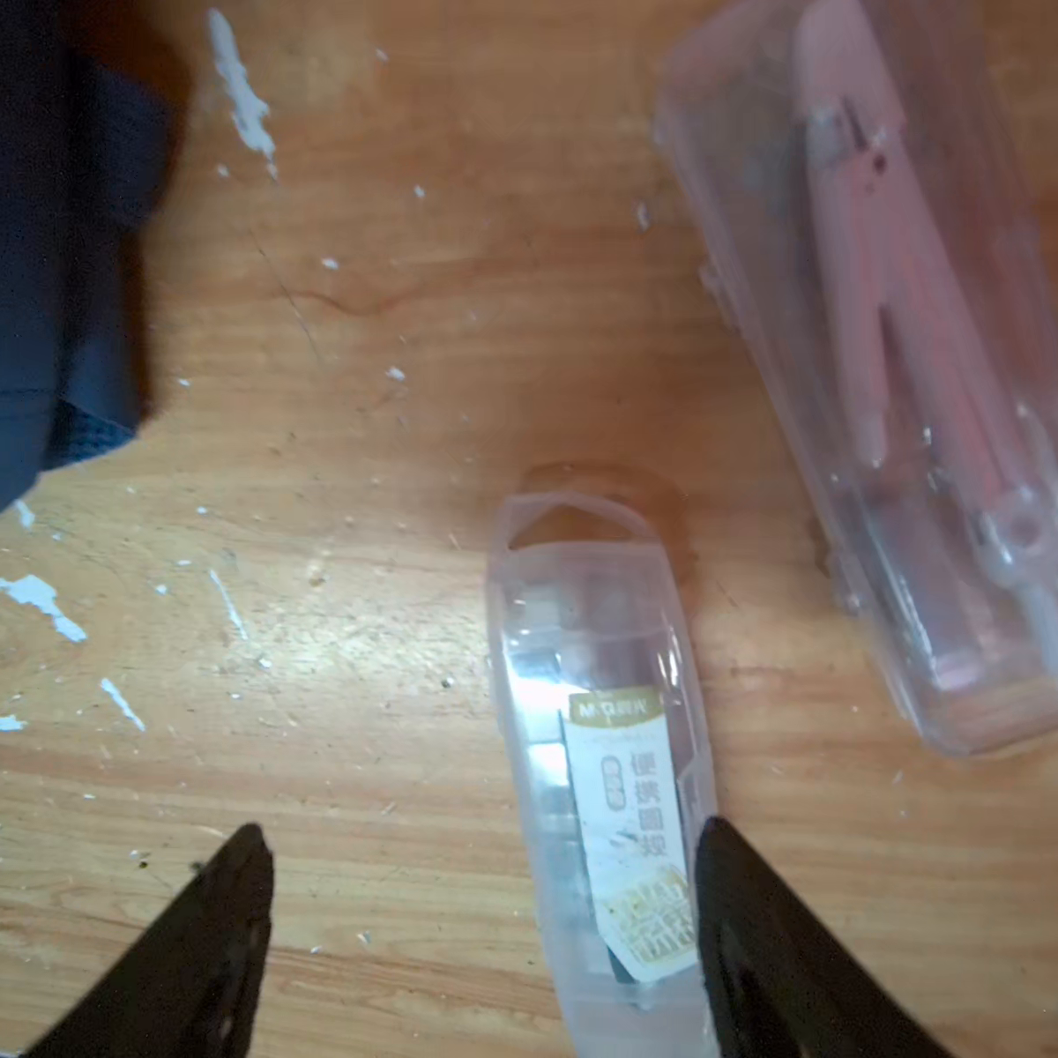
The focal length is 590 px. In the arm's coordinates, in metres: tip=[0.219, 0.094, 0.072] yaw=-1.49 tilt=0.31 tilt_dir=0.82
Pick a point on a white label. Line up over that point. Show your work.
White label: at (611, 761)
Going straight down, the gripper lands at: (516, 705)
Gap right in the image ≈ 0.021 m
Gap up in the image ≈ -0.011 m
Image right, in the arm's axes = (cos(yaw), sin(yaw)) = (cos(-1.49), sin(-1.49)) = (0.081, -0.997)
Image up, in the arm's axes = (-sin(yaw), cos(yaw)) = (0.997, 0.081)
Move = gap right × image right + gap up × image up = 0.021 × (0.081, -0.997) + (-0.011) × (0.997, 0.081) = (-0.009, -0.022) m
New position = tip + move = (0.219, 0.094) + (-0.009, -0.022) = (0.210, 0.072) m
Distance to move = √((-0.009)² + (-0.022)²) = 0.024 m
Already lined up (within 0.02 m)? 0.024 ≥ 0.02, so no
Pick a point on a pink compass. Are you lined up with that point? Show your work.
Pink compass: at (949, 368)
Going straight down, the gripper lands at: (516, 705)
Gap right in the image ≈ 0.079 m
Gap up in the image ≈ 0.070 m
Image right, in the arm's axes = (cos(yaw), sin(yaw)) = (cos(-1.49), sin(-1.49)) = (0.081, -0.997)
Image up, in the arm's axes = (-sin(yaw), cos(yaw)) = (0.997, 0.081)
Move = gap right × image right + gap up × image up = 0.079 × (0.081, -0.997) + 0.070 × (0.997, 0.081) = (0.076, -0.073) m
New position = tip + move = (0.219, 0.094) + (0.076, -0.073) = (0.295, 0.021) m
Distance to move = √(0.076² + (-0.073)²) = 0.105 m
Lined up (within 0.02 m)? 0.105 ≥ 0.02, so no
